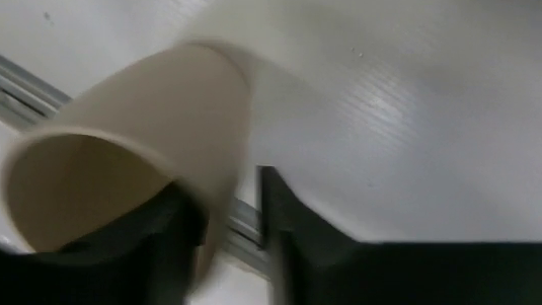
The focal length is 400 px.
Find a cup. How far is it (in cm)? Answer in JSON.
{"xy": [138, 117], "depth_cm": 12.4}
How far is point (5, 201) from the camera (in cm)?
13.5
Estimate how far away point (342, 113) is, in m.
0.200
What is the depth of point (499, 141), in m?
0.184
